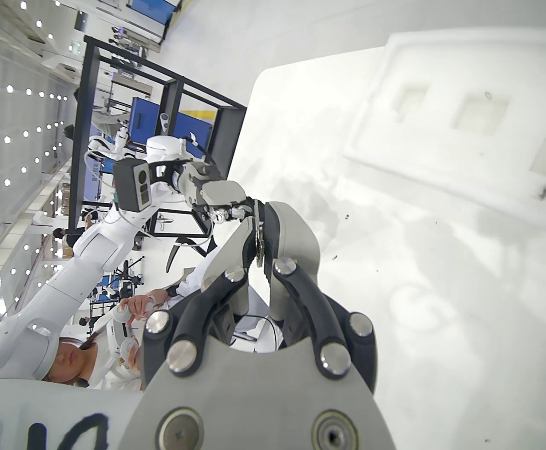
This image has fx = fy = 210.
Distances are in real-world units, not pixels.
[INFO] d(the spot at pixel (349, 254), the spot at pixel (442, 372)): 207 millimeters
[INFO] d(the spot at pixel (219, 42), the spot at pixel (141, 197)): 3163 millimeters
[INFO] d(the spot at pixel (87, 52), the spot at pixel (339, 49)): 1243 millimeters
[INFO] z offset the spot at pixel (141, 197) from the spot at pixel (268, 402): 225 millimeters
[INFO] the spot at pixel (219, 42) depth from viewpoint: 2486 millimeters
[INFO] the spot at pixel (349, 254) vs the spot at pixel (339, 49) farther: The spot at pixel (339, 49)
